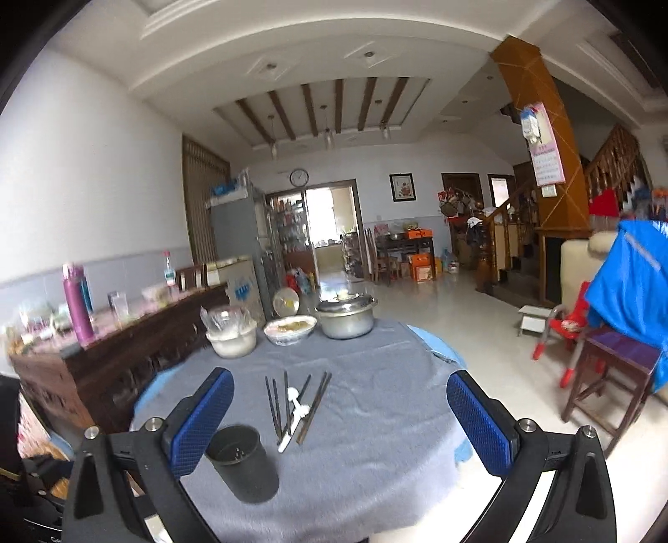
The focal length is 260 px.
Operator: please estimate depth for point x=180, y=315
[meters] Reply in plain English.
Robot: The range from the camera to point x=180, y=315 is 0.836m.
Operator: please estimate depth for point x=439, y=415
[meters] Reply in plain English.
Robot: The range from the camera to point x=439, y=415 is 0.404m.
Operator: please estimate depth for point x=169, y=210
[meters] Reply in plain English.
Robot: The range from the camera to point x=169, y=210 is 2.152m.
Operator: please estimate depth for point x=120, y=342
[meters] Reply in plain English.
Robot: The range from the camera to point x=120, y=342 is 0.504m.
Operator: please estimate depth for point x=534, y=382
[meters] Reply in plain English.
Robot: The range from the camera to point x=534, y=382 is 1.138m.
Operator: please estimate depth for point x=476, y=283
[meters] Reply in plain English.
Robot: The range from the camera to point x=476, y=283 is 3.360m.
